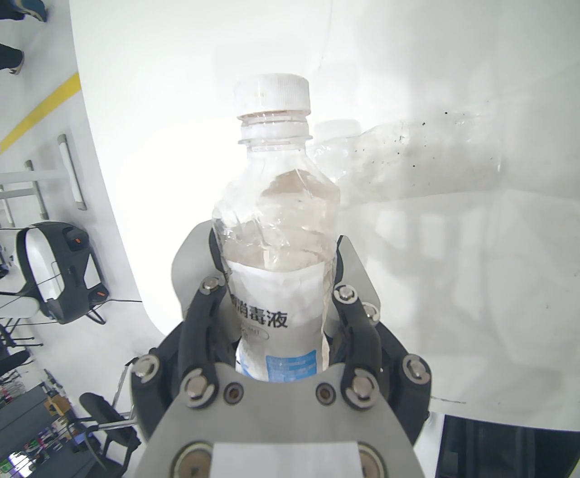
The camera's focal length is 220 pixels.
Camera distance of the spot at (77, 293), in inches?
52.2 inches
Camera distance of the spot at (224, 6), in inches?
5.6 inches
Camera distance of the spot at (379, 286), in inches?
6.4 inches
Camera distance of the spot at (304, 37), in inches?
5.2 inches
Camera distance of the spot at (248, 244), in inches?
3.1 inches
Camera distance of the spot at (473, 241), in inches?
5.1 inches
